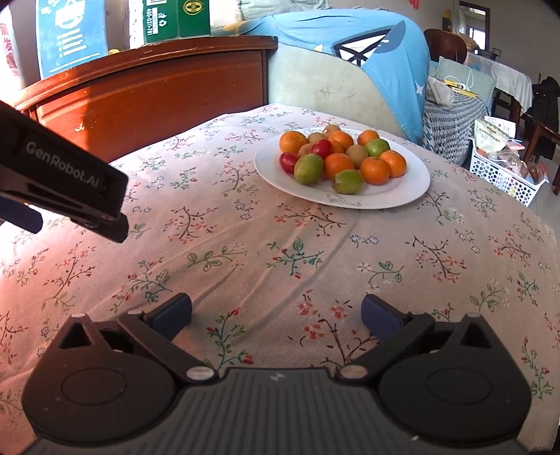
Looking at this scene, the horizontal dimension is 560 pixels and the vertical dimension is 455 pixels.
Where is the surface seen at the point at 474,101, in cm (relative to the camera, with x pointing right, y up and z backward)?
(110.4, 74.3, -99.1)

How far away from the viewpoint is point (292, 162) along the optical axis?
0.872ft

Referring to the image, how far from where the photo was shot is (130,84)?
308 millimetres

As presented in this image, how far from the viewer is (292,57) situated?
0.43 m

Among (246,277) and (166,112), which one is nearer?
(246,277)

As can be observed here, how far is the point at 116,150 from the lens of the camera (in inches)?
13.75

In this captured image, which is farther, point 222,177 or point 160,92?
point 160,92

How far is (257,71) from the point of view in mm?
460

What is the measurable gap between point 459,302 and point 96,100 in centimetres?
49.1

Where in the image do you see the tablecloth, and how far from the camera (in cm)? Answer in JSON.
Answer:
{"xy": [280, 252], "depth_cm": 19.3}

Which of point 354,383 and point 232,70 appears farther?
point 232,70

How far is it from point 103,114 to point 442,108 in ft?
2.60

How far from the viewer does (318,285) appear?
0.548 feet

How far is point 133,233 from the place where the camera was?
0.21 meters

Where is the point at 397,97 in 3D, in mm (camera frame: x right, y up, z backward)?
(187, 211, -328)

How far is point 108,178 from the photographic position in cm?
8.5

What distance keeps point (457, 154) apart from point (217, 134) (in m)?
0.85

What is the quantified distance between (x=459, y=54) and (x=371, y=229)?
2.09 meters
